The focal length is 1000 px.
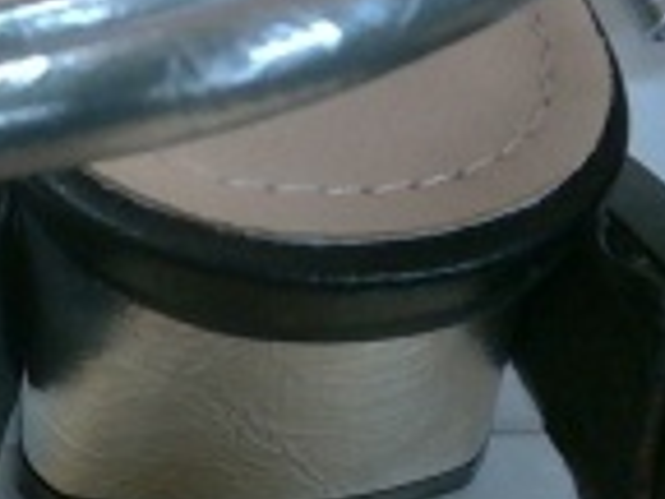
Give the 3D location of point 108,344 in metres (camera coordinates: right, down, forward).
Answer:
(-0.018, 0.008, 0.078)

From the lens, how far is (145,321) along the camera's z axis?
0.244ft

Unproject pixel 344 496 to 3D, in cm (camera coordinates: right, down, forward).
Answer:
(0.1, 2.3, 9.5)

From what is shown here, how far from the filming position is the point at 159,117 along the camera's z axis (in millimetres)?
52

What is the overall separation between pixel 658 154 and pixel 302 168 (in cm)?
8.3

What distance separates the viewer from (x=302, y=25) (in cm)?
5.4

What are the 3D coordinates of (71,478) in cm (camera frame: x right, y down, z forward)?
(-2.5, 2.2, 9.4)

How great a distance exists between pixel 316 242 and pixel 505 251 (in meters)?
0.01

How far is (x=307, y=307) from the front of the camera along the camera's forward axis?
0.07 metres

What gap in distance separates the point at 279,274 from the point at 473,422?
3.6cm

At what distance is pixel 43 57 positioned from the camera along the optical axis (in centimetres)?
5.0

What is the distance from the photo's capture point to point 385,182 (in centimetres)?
7.2

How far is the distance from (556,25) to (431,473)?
0.143 ft

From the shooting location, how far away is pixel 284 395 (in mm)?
80

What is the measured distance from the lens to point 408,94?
0.08 m

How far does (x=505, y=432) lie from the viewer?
11.4 cm
